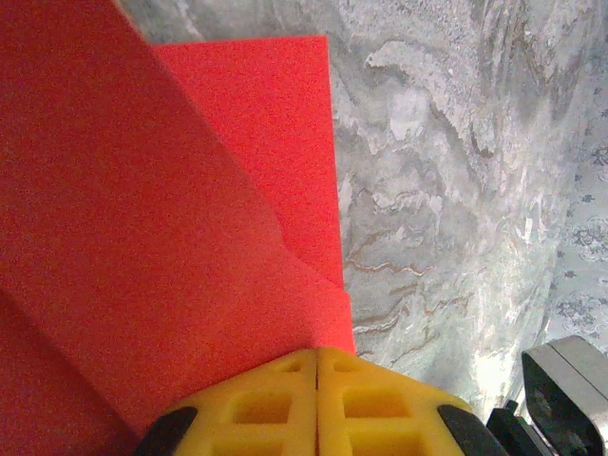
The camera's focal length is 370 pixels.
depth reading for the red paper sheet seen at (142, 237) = 53 mm
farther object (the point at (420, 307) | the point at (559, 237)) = the point at (559, 237)
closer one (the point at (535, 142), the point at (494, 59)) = the point at (494, 59)
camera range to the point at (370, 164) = 101 mm
